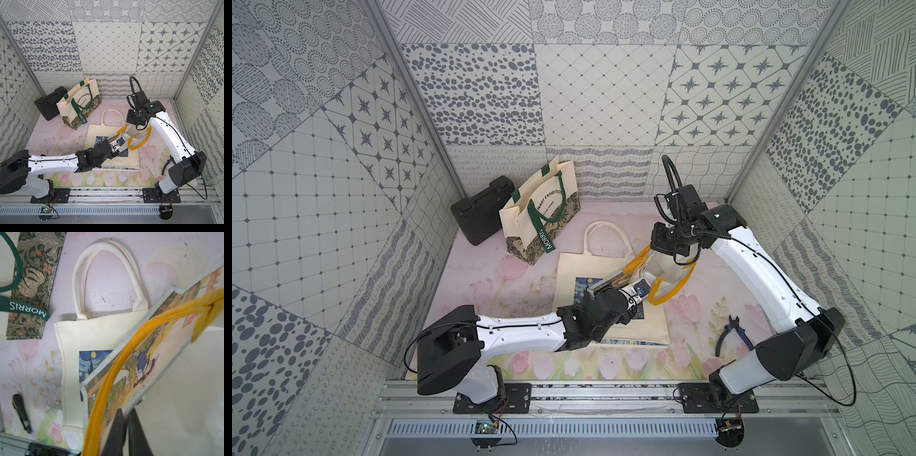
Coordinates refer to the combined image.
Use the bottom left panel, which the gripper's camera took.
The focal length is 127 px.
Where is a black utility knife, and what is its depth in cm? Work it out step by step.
Location: (21, 412)
Endpoints: (15, 394), (27, 432)
Apparent size = √((27 − 15)² + (432 − 394)²) = 40 px
Real size ≈ 15.0 cm
Depth = focal length × real size ÷ apparent size = 127 × 15.0 ÷ 40 = 47.6 cm
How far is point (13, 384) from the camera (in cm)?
52.4
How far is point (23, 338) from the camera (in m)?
0.397
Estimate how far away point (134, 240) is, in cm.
30.5
